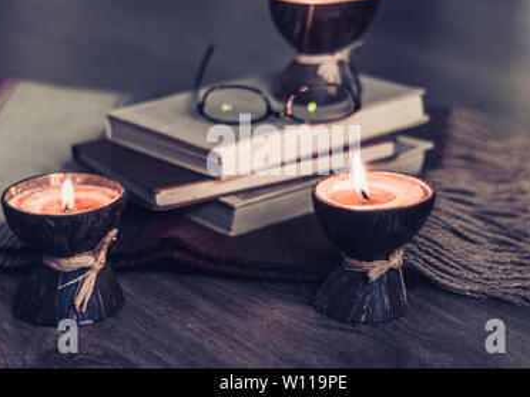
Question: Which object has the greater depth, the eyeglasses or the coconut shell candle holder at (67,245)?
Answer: The eyeglasses.

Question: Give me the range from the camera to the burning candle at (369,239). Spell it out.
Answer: One hundred centimetres.

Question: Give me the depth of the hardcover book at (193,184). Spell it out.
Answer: One hundred ten centimetres.

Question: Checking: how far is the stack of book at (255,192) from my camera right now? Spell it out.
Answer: One hundred thirteen centimetres.

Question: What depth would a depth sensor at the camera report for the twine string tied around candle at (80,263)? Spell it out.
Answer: One hundred one centimetres.

